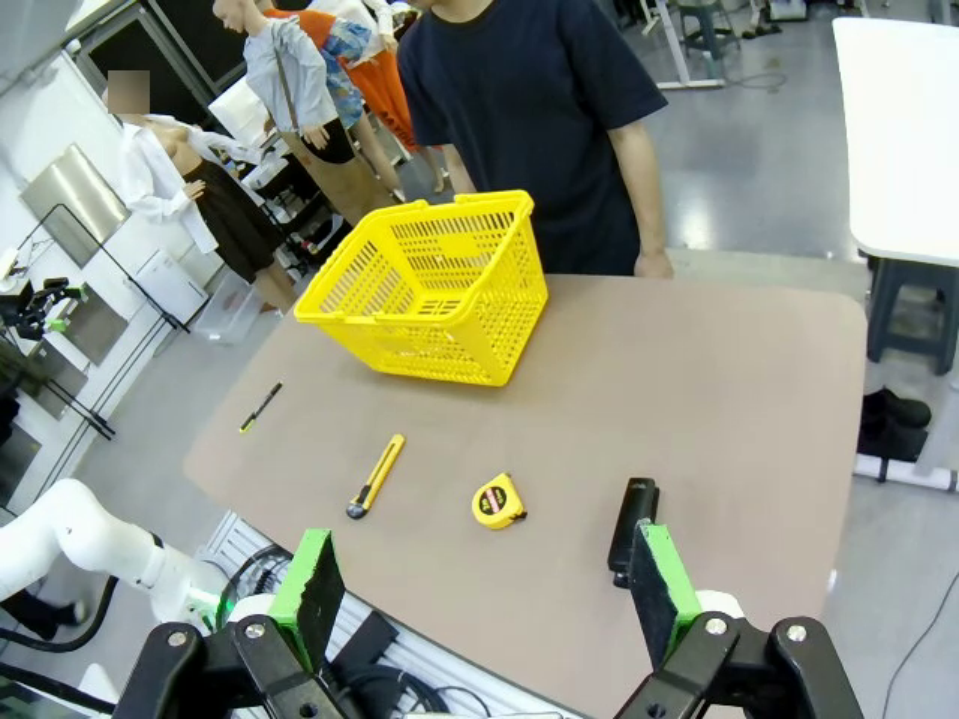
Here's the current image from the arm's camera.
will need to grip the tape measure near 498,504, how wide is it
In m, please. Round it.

0.06 meters

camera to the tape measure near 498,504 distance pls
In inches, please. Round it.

26 inches

